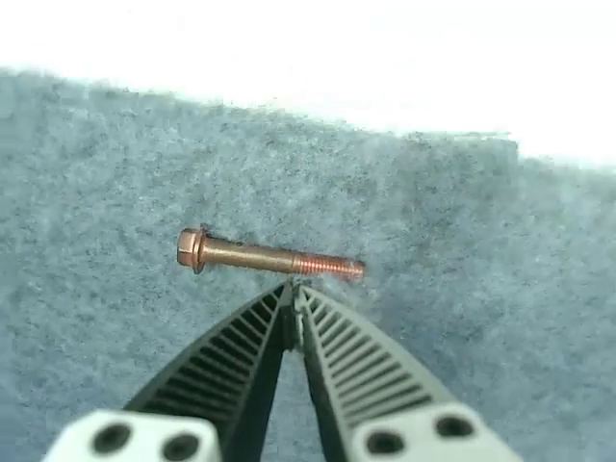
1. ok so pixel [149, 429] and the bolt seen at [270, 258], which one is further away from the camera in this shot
the bolt seen at [270, 258]
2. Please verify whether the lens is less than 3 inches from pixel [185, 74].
no
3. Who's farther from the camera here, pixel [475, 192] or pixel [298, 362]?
pixel [298, 362]
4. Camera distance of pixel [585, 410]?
roughly 8.3 inches
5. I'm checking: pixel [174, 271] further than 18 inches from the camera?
no
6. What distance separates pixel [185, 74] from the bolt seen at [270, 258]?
roughly 2.9 inches
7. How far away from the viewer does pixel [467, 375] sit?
roughly 8.1 inches
